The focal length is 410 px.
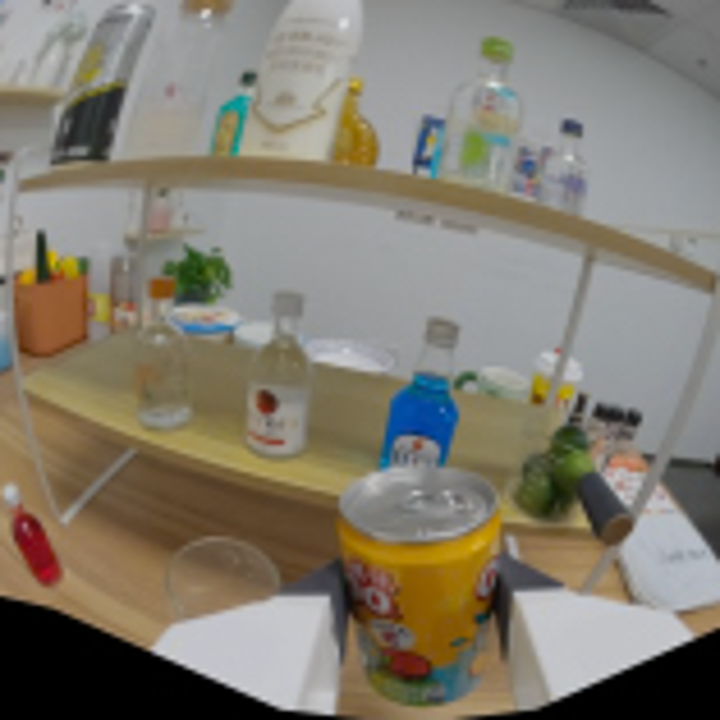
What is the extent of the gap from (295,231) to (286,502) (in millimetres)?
1765

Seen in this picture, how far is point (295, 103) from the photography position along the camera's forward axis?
0.17 m

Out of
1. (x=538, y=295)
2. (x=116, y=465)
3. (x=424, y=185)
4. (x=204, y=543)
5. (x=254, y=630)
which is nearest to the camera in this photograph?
(x=254, y=630)

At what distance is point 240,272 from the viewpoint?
6.807ft

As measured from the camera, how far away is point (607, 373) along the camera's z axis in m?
1.95

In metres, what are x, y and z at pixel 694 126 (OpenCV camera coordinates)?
(1.916, -1.435, 1.390)

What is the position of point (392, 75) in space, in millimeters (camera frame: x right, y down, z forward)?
(115, -1450, 1657)

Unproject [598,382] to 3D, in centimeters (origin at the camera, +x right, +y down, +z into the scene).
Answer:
(133.3, 12.8, 197.2)

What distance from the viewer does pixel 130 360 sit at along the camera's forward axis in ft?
1.10

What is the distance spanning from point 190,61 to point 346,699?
438 millimetres

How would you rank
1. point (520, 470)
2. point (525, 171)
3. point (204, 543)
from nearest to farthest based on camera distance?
point (204, 543)
point (520, 470)
point (525, 171)

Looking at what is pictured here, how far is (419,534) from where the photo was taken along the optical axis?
0.09 meters

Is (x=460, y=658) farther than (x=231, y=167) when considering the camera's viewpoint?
No

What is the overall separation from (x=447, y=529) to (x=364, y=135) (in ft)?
0.93

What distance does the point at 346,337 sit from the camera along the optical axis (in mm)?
2096

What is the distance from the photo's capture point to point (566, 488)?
0.20 meters

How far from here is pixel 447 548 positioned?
8.9cm

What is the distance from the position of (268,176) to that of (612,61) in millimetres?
2453

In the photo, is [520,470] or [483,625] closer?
[483,625]

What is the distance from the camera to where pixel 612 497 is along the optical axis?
159 mm

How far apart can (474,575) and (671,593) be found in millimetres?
408

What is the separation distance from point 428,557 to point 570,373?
616 millimetres

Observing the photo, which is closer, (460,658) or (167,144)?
(460,658)
